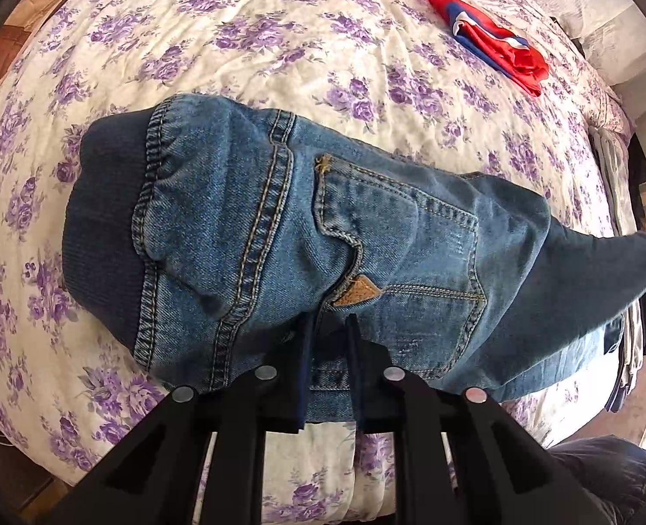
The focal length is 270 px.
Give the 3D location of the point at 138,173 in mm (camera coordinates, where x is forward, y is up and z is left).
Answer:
(83, 35, 74)

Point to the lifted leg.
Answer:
[611, 268]

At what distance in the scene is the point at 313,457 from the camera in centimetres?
12.1

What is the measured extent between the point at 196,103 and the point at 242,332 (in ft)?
0.32

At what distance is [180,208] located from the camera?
8.4 centimetres

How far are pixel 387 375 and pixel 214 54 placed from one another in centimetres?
22.7

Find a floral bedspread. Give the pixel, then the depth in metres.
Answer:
(285,38), 0.157 metres

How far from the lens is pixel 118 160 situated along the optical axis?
0.08 metres

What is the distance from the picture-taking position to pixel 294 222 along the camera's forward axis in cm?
9.5

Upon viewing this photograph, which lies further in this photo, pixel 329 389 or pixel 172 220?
pixel 329 389

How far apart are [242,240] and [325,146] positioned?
0.06 metres

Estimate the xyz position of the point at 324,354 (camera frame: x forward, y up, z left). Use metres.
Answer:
(0.111, -0.040, -0.001)

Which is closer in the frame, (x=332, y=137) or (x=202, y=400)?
(x=202, y=400)

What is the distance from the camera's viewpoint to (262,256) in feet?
0.31

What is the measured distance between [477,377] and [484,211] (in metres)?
0.12

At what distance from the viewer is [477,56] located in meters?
0.25

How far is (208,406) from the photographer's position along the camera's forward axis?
66mm

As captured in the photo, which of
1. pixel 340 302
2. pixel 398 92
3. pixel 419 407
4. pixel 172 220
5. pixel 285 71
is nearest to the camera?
pixel 419 407

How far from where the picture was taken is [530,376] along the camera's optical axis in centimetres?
15.7
